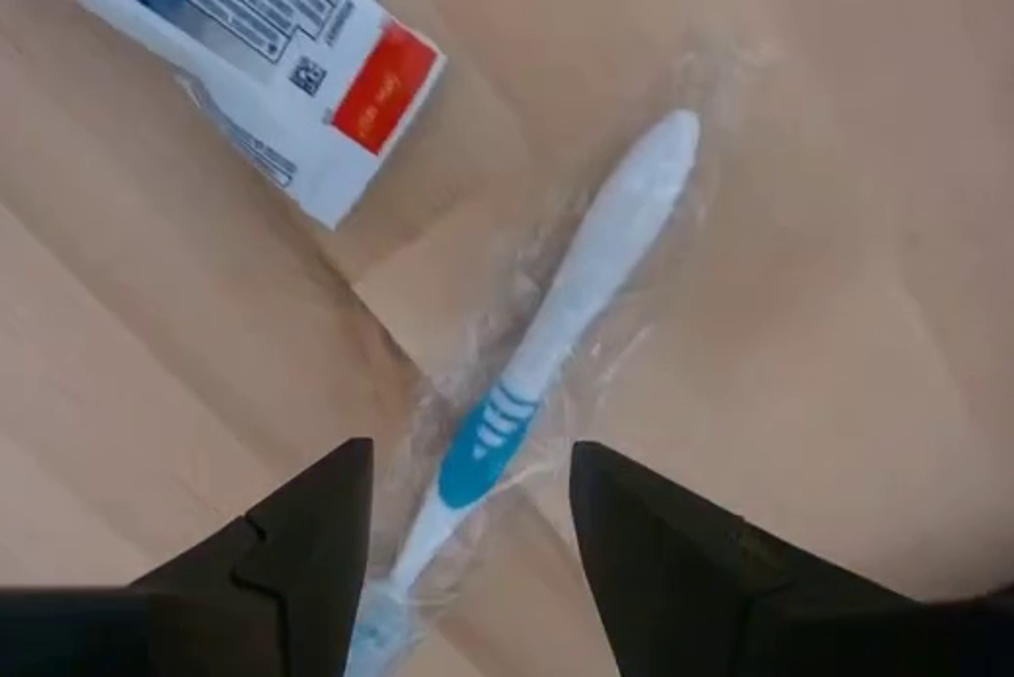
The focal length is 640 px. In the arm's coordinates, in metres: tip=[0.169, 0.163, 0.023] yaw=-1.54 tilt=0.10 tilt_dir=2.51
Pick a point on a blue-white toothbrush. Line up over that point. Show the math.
Blue-white toothbrush: pixel (554, 334)
Spot straight below the gripper: (480, 367)
Error right in the image ≈ 0.015 m
Error up in the image ≈ 0.010 m
Image right, in the arm's axes = (cos(yaw), sin(yaw)) = (cos(-1.54), sin(-1.54)) = (0.031, -1.000)
Image up, in the arm's axes = (-sin(yaw), cos(yaw)) = (1.000, 0.031)
Move = error right · image right + error up · image up = 0.015 · (0.031, -1.000) + 0.010 · (1.000, 0.031) = (0.010, -0.015) m
Goal = tip + move = (0.169, 0.163) + (0.010, -0.015) = (0.179, 0.148) m
Length of the move = √(0.010² + (-0.015)²) = 0.018 m
Already lined up (within 0.02 m)? 0.018 < 0.02, so yes
